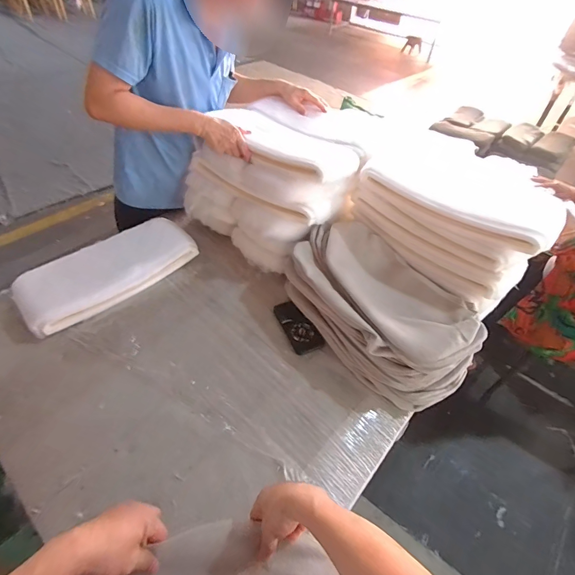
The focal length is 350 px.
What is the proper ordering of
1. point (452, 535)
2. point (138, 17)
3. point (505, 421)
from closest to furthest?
point (138, 17), point (452, 535), point (505, 421)

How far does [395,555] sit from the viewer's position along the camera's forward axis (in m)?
0.386

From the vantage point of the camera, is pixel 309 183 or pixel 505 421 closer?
pixel 309 183

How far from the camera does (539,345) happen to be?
4.281 feet

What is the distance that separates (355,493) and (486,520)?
39.53 inches

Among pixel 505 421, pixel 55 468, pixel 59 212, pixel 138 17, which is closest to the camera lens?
pixel 55 468

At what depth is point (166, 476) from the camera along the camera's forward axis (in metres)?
0.668

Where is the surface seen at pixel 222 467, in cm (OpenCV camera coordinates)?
(-12.9, 35.4, 69.2)

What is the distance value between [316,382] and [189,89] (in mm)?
839

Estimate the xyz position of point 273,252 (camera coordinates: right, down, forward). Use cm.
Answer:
(-3.9, -9.9, 99.1)

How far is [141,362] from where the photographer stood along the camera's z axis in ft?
2.695

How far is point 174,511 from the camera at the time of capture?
63.0 cm

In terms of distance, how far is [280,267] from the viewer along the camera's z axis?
1018 mm

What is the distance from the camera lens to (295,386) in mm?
816

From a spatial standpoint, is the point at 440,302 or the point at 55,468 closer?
the point at 55,468

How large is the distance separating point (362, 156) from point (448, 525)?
1384mm

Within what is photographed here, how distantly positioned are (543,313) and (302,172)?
1046 millimetres

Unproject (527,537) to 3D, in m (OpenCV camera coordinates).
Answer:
(0.866, 0.900, 1.288)

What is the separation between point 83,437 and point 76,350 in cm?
22.6

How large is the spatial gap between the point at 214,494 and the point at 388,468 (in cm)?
99.9

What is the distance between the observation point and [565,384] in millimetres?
1677

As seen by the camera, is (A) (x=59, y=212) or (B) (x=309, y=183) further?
(A) (x=59, y=212)

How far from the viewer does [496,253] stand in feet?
2.617
